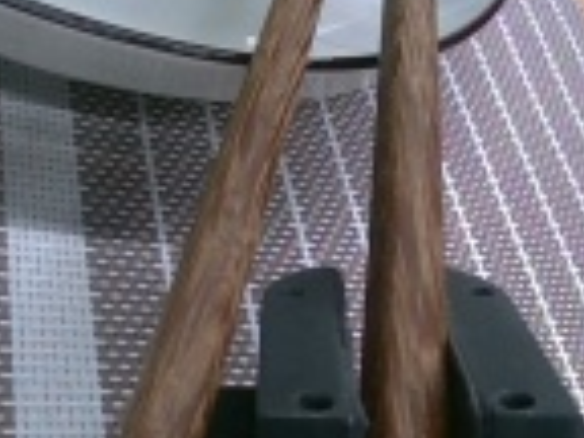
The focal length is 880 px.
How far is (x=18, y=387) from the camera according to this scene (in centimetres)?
11.0

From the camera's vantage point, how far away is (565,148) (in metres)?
0.21

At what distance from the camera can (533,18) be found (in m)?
0.24

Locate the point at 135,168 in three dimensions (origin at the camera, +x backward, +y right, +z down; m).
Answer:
(-0.142, -0.025, -0.008)

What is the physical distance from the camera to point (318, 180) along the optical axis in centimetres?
16.1

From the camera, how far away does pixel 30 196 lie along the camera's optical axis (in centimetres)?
12.9

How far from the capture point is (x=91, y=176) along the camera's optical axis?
137 mm

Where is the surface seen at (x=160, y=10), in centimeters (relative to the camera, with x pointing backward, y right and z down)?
(-15.6, -2.3, -3.6)

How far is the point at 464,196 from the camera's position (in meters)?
0.18

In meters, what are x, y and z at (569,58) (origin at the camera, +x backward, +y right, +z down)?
(-0.236, 0.073, -0.042)

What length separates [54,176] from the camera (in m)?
0.13

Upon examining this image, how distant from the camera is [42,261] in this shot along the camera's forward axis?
12.3 centimetres
